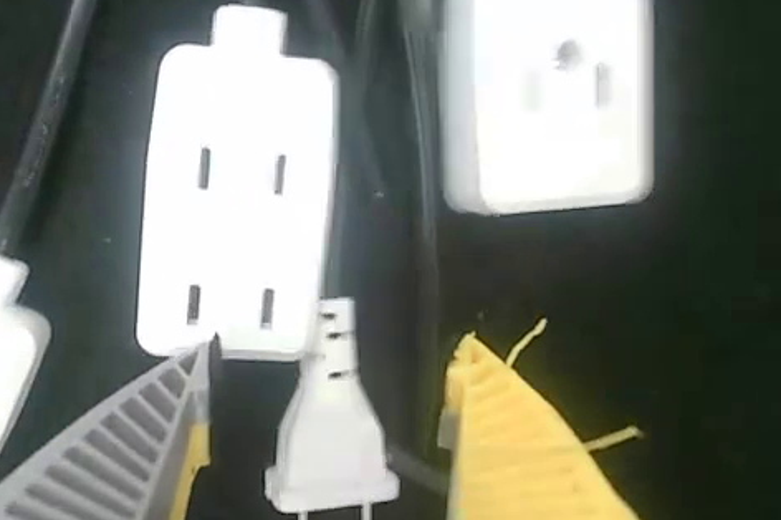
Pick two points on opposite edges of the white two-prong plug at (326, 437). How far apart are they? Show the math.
Actual span ≈ 1.9 cm
Endpoints: (277, 450), (380, 424)
Apparent span = √((380 - 277)² + (450 - 424)²) = 106 px
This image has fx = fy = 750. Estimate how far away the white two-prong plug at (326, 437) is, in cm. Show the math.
Distance from the camera = focal length · actual span / apparent span = 750 · 1.9 / 106 = 13.4 cm
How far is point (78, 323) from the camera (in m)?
0.133
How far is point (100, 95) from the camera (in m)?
0.126
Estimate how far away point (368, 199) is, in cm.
13.6
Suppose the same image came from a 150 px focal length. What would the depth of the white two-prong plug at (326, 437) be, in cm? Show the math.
Distance from the camera = focal length · actual span / apparent span = 150 · 1.9 / 106 = 2.7 cm
